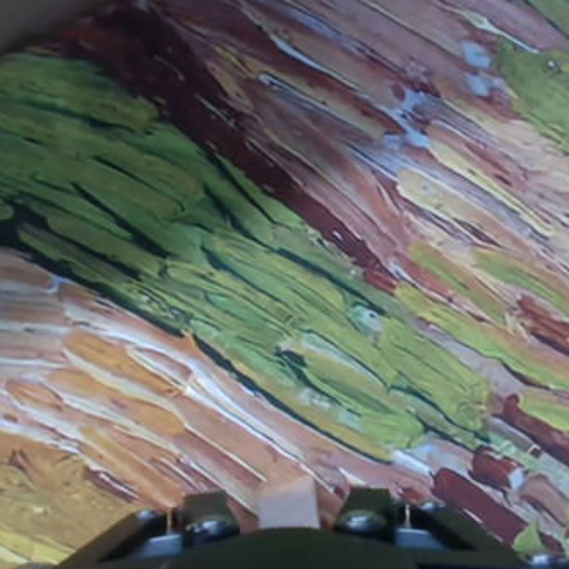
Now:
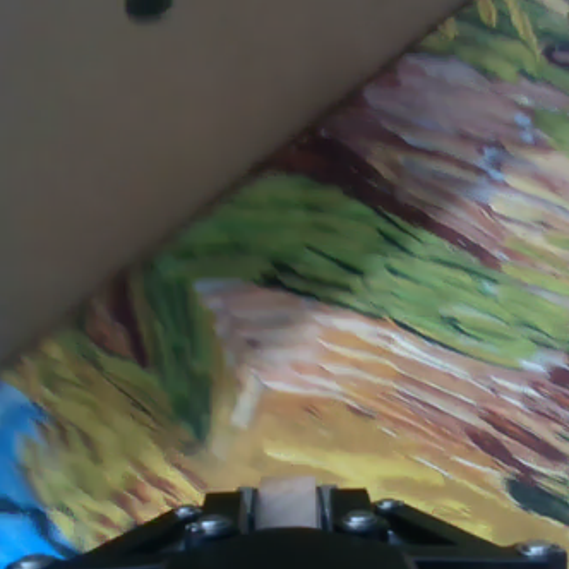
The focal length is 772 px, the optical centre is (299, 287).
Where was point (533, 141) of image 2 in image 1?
[487, 94]
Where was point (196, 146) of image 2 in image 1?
out of view
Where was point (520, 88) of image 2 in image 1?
[482, 3]
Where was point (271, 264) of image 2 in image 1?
[7, 204]
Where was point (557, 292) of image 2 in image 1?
[477, 348]
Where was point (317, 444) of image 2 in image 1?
[22, 529]
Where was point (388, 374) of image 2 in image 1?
[167, 429]
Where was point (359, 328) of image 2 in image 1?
[136, 342]
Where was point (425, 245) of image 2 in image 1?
[278, 228]
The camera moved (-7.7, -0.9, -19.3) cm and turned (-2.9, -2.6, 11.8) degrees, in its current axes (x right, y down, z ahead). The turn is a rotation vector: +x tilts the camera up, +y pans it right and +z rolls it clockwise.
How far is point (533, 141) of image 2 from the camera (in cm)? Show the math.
In image 1: (487, 94)
Lens distortion: small
Corrected for the turn = (487, 94) rotated by (2.9, 2.6, -11.8) degrees = (479, 11)
Disparity in y = 11 − 141 = -130 px
Pixels from centre = 11 − 287 = -276 px
Depth = (focal length × move down − pixels from centre × move ahead) ÷ disparity = (772 × (-0.9) − (-276) × (-19.3)) ÷ (-130) = (-694.8 − 5326.8) ÷ (-130) = -6021.6 ÷ (-130) = 46.3 cm
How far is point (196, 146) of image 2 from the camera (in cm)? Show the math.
In image 1: out of view, so can't triangulate
Depth by eye ≈ 41.8 cm
